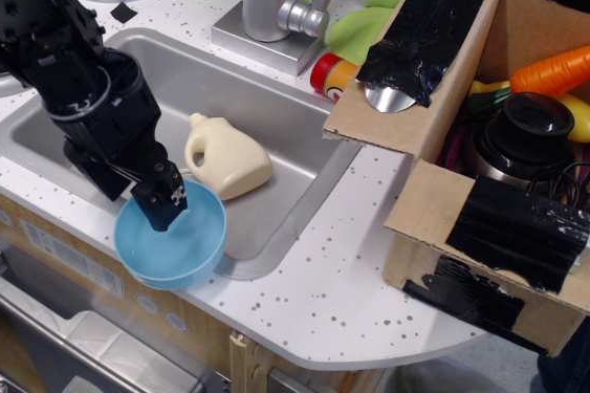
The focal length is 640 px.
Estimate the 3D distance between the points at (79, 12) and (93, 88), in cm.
4.1
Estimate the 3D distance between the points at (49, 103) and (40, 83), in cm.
1.5
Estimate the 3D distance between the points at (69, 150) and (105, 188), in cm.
4.2
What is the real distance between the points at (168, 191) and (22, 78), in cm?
10.3
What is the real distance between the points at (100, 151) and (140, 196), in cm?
3.5
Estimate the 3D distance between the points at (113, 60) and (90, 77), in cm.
3.0
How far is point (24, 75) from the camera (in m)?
0.336
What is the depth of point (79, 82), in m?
0.333
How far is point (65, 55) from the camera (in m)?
0.318
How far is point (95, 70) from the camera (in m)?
0.351
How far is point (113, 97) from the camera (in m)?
0.356
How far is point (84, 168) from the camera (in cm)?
41.4
